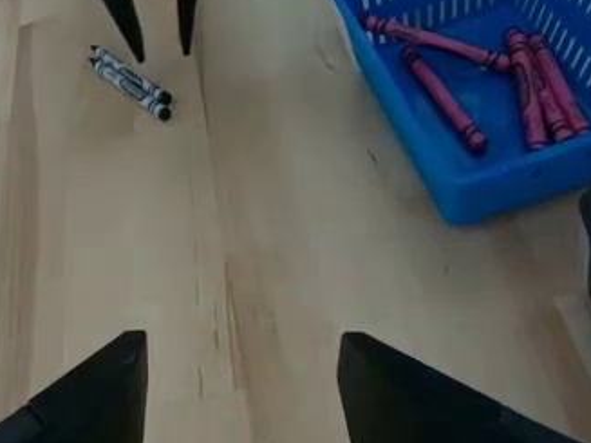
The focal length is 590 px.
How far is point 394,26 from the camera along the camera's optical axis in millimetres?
338

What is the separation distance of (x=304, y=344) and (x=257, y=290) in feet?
0.123

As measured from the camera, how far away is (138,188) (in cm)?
34.0

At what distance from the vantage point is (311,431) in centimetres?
25.2

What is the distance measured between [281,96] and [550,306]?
7.34 inches

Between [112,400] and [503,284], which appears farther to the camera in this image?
[503,284]

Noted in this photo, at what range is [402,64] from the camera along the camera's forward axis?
354mm

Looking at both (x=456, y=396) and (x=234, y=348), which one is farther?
(x=234, y=348)

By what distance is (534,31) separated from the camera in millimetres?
350

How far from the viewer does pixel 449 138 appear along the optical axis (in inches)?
12.79

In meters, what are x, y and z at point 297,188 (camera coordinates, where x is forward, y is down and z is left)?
(0.323, -0.017, 0.000)

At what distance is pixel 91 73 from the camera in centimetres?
40.3

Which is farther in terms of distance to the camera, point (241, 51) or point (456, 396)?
point (241, 51)

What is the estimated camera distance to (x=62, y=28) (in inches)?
17.27

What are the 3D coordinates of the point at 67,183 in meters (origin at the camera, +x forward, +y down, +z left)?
(0.351, -0.024, 0.142)

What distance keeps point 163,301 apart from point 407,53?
194mm

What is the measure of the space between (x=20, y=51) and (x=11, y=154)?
107mm
